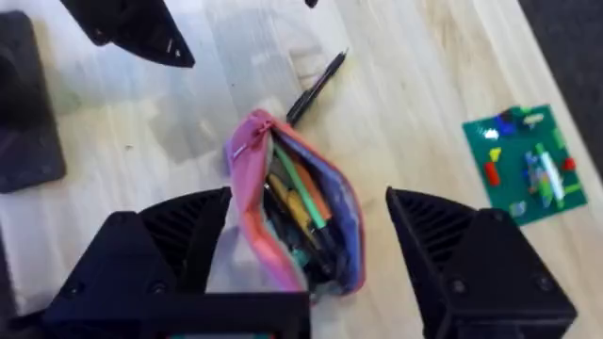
- At what distance from the camera does the point at (142, 112) appear?
- 40.7 centimeters
- Tell me the distance from the viewpoint to the point at (285, 79).
- 45.4 centimeters
- What's the spatial distance between the point at (80, 13) and the point at (285, 79)?
- 30.3 centimeters
